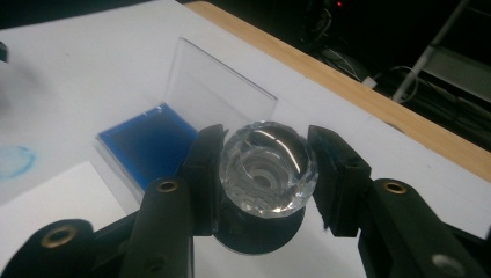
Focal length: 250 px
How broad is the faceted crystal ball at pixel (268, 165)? 1.4 inches
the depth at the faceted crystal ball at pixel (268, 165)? 3.6 inches
